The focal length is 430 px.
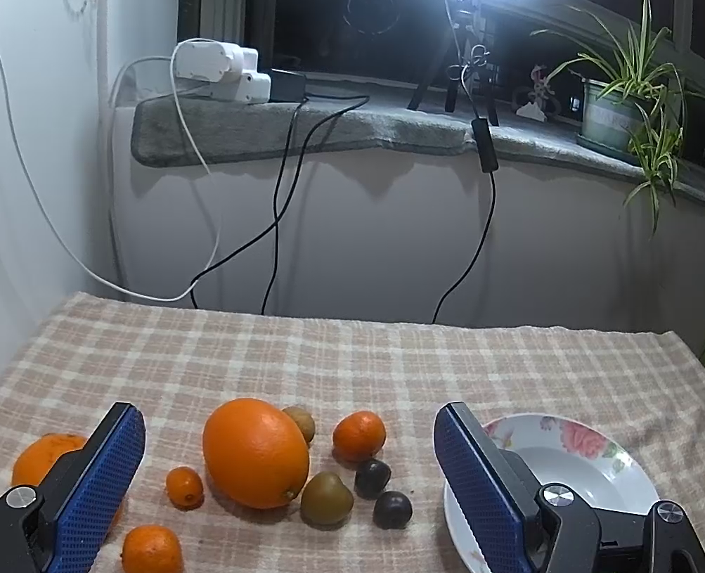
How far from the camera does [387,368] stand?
1.294 ft

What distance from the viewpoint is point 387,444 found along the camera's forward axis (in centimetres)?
31.5

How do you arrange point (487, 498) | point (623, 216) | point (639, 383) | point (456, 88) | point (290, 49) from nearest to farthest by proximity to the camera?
point (487, 498)
point (639, 383)
point (456, 88)
point (623, 216)
point (290, 49)

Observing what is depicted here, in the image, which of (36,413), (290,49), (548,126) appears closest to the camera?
(36,413)

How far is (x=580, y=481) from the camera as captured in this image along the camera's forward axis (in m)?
0.280

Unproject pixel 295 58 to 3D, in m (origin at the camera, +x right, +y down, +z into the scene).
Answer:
(-0.148, -0.671, 1.144)

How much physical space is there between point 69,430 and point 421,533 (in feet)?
0.883

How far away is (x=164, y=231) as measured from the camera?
55.2 centimetres

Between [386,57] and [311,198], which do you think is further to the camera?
[386,57]

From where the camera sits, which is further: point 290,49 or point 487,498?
point 290,49

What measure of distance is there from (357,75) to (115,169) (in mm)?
897

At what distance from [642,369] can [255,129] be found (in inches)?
21.81

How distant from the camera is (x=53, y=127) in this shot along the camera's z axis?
13.99 inches

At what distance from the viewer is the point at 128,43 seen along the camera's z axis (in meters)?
0.478

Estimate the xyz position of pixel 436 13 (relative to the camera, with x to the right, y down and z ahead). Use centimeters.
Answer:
(27.8, -80.7, 109.5)

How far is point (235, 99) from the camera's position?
1.598ft

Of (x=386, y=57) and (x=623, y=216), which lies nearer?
(x=623, y=216)

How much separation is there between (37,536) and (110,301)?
1.369 ft

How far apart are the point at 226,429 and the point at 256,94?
0.396 metres

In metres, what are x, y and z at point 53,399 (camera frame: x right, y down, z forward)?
(-0.244, 0.095, 0.287)

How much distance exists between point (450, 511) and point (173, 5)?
837 mm

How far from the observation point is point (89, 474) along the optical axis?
2.85 inches

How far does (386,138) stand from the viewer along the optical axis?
1.620 ft
